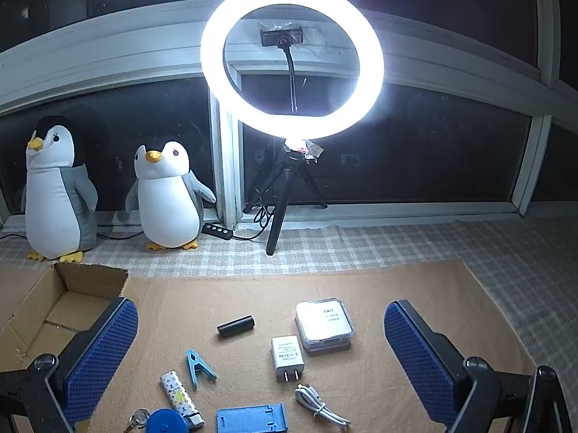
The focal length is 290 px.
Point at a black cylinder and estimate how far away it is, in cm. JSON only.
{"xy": [236, 326], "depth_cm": 38.7}
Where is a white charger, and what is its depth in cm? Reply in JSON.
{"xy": [288, 357], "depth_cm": 33.1}
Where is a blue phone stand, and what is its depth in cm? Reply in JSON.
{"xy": [252, 419], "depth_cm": 27.4}
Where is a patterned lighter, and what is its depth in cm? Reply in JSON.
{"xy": [179, 398], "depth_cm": 28.8}
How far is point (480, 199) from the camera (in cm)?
69.6
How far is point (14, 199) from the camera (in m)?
0.62
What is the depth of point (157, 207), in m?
0.51
